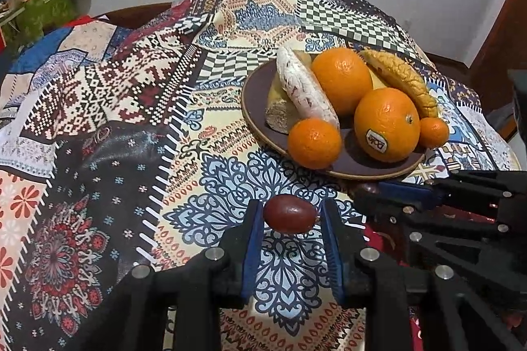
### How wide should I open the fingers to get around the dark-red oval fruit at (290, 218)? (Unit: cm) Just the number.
2.6

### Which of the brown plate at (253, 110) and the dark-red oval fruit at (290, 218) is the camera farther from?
brown plate

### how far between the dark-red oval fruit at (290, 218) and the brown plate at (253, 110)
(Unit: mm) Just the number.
129

